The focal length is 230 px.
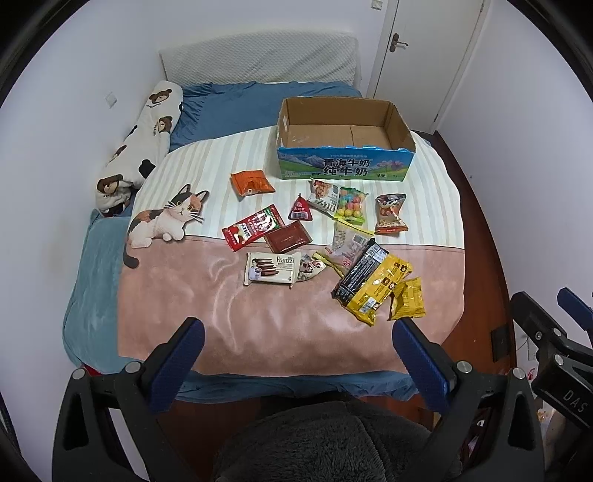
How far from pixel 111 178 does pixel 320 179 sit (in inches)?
37.90

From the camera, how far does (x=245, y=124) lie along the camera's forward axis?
3.692 feet

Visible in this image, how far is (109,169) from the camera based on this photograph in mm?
782

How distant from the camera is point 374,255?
0.46 metres

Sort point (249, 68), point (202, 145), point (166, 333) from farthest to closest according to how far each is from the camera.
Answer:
point (249, 68) > point (202, 145) > point (166, 333)

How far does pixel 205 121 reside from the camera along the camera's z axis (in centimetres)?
114.2

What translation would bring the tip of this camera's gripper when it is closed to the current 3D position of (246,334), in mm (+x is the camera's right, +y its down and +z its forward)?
(-104, 133, 307)

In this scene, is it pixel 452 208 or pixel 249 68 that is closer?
pixel 452 208

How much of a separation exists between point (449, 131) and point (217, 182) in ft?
7.70

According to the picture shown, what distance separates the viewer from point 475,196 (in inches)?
62.33

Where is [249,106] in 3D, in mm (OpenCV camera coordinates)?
(-306, -917, 1202)

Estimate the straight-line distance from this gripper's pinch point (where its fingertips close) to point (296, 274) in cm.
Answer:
33.4

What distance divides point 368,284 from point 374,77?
1.90m

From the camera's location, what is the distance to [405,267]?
0.44 metres

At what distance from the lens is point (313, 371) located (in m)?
0.45

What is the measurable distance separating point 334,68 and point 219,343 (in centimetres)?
184.1

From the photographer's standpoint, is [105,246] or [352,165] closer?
[352,165]

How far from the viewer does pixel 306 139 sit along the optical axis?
0.61m

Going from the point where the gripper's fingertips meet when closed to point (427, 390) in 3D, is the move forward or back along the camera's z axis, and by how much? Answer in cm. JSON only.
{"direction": "back", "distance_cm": 5.7}

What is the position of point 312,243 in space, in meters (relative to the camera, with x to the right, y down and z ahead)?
(0.033, -0.021, 0.496)

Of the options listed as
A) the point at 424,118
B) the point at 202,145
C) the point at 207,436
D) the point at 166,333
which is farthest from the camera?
the point at 424,118

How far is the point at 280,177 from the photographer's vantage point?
549 millimetres

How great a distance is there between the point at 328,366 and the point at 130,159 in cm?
122.7

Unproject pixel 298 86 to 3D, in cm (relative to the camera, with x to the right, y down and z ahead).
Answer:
(0.8, -119.7, 132.3)

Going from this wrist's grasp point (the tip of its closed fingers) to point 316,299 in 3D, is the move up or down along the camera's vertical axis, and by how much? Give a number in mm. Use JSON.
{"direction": "down", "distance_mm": 60}

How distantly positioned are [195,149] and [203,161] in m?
0.07

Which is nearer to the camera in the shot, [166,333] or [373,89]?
[166,333]
